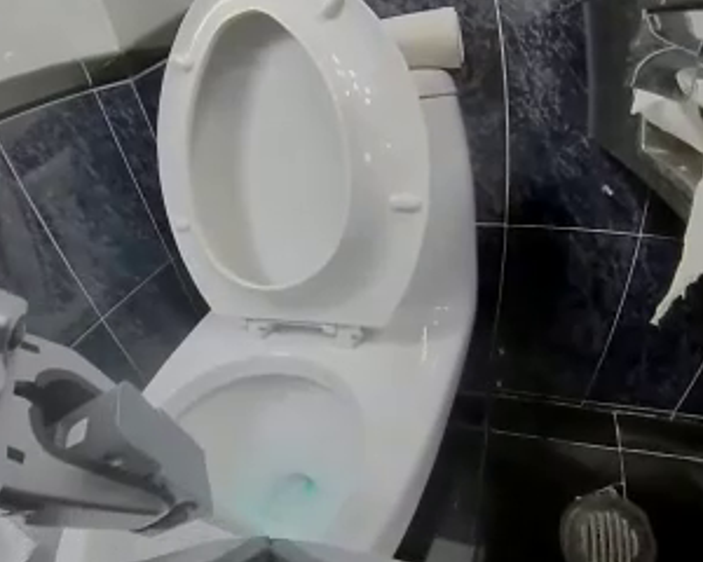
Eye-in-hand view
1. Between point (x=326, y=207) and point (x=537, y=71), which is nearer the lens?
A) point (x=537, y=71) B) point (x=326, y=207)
B
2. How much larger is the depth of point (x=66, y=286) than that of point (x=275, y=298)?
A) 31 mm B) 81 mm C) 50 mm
B
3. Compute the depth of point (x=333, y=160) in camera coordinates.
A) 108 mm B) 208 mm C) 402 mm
C
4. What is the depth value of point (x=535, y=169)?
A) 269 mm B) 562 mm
B
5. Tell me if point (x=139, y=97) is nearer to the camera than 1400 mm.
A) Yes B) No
A
